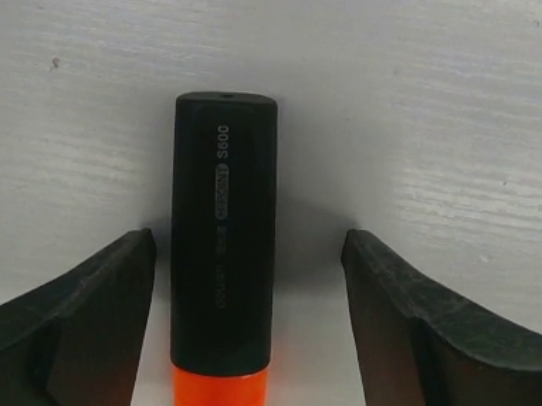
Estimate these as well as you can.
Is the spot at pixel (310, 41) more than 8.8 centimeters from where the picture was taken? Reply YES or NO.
YES
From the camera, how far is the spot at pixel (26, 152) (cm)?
14.1 centimeters
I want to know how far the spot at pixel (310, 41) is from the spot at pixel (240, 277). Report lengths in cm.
5.9 centimeters
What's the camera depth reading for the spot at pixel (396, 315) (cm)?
9.0 centimeters
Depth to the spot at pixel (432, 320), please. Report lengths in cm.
8.5 centimeters
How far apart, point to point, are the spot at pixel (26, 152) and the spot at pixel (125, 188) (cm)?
2.6 centimeters
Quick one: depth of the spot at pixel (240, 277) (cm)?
13.9 centimeters
